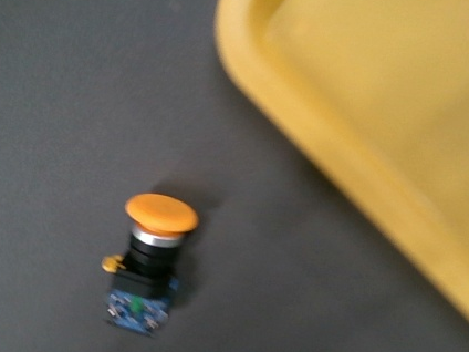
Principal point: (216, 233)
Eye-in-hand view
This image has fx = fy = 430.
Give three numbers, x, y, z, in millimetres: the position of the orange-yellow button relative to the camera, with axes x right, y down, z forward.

(-28, -9, 226)

